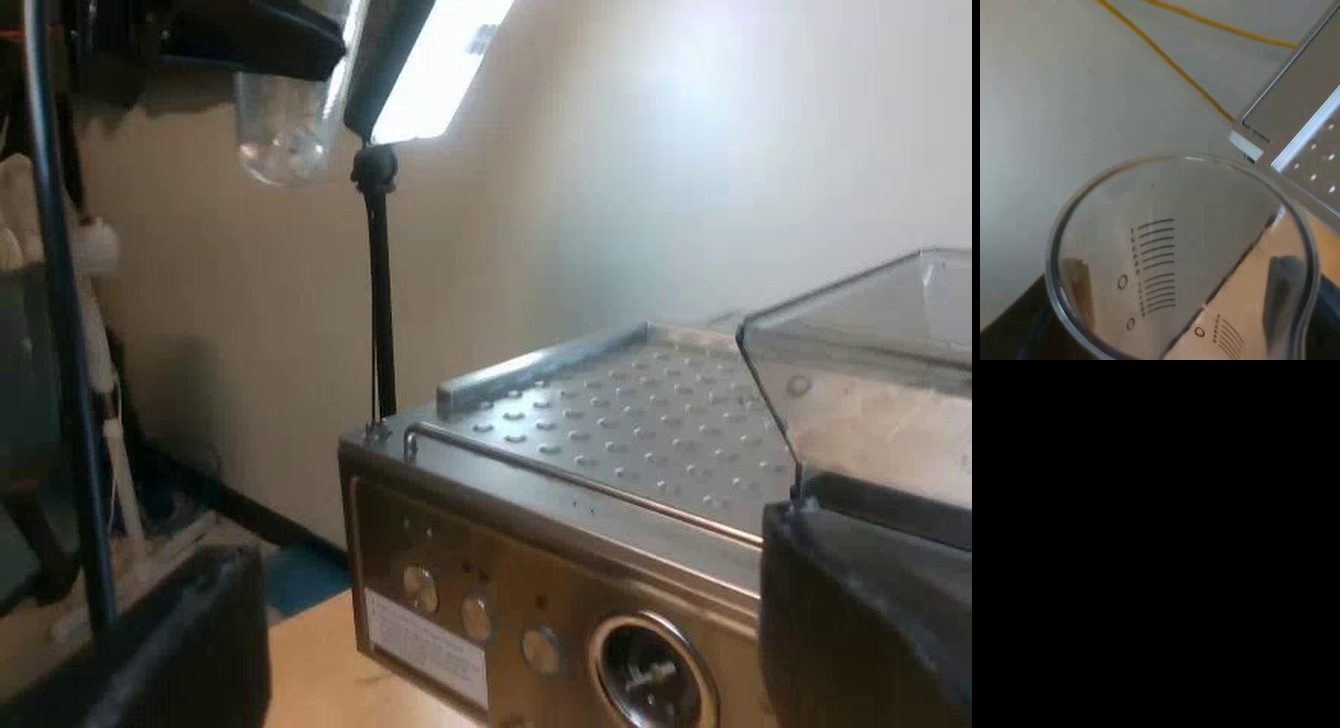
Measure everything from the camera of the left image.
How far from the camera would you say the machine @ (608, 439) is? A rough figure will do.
0.35 m

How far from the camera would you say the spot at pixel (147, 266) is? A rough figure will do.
2.32 m

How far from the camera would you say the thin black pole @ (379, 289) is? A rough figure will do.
1.21 m

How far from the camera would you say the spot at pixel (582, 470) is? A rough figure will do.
0.32 m

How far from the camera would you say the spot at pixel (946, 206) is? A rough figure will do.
1.04 m

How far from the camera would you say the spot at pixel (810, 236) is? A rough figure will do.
1.15 m

